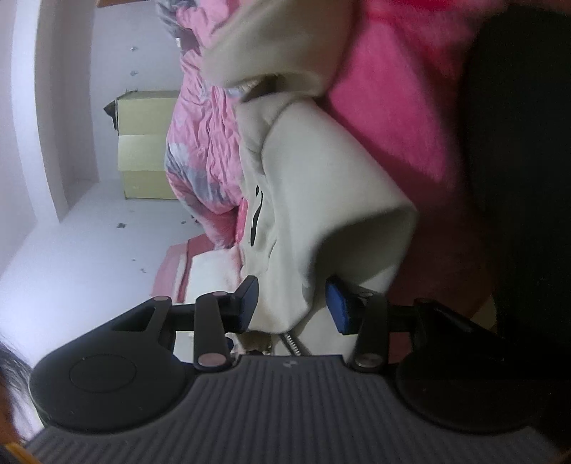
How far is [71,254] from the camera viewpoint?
169.3 centimetres

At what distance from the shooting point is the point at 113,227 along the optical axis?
2.086m

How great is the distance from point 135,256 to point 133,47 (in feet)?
6.647

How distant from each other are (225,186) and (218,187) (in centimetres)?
10.0

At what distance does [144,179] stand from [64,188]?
1.151m

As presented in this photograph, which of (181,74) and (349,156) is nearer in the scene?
(349,156)

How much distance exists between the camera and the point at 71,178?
2.390 metres

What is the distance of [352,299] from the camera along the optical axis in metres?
0.094

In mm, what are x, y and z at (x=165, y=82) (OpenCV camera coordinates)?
(-1240, -1392, 2178)

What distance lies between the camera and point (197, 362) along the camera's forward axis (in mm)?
55

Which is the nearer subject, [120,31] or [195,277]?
[195,277]

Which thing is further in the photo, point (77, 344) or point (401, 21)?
point (401, 21)

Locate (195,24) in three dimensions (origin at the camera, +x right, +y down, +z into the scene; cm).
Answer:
(-26.8, -55.9, 56.3)

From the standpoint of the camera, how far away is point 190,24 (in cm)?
62.3

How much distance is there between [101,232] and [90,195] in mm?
760

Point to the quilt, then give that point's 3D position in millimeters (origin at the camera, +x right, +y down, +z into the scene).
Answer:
[203, 136], at (-347, -346, 993)

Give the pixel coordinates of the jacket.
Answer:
[321,186]

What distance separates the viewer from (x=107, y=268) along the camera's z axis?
1.711 meters

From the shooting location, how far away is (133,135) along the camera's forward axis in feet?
6.803
